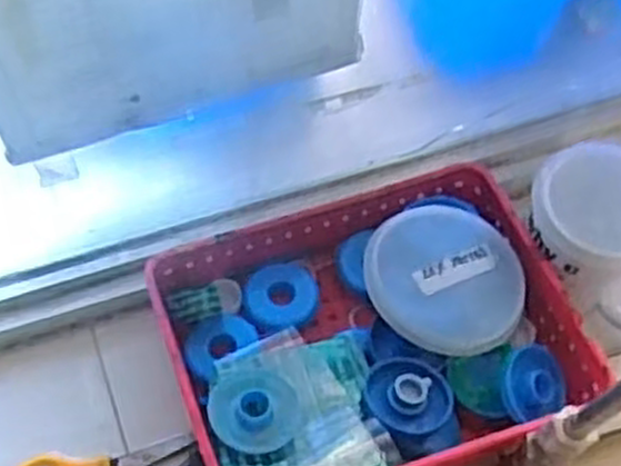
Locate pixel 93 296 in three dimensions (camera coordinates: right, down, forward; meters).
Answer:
(-0.159, 0.046, 0.634)

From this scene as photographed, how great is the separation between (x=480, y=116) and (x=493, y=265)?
0.131 meters

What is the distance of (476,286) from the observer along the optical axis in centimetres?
60.4

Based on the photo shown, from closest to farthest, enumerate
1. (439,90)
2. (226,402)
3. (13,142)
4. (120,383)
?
(13,142), (226,402), (120,383), (439,90)

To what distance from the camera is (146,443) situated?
1.964ft

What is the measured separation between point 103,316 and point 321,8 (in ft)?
0.945

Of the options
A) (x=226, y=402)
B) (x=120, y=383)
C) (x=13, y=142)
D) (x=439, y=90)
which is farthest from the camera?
(x=439, y=90)

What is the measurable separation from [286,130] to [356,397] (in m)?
0.205

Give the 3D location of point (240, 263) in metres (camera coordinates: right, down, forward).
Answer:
(-0.051, 0.022, 0.636)

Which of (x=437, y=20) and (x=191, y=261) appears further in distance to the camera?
(x=437, y=20)

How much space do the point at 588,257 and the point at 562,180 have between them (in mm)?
53

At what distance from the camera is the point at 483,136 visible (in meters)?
0.690

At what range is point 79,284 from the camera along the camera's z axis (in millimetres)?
625

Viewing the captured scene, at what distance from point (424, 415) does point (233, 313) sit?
156 millimetres

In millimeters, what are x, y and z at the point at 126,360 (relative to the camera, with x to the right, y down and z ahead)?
(-134, 93, 628)

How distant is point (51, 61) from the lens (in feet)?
1.429

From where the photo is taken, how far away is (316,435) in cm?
56.4

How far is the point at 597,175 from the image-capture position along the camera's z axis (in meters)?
0.604

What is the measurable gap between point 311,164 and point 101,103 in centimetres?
22.0

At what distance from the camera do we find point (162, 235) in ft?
2.076

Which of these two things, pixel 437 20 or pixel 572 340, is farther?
pixel 437 20

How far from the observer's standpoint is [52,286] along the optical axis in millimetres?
617
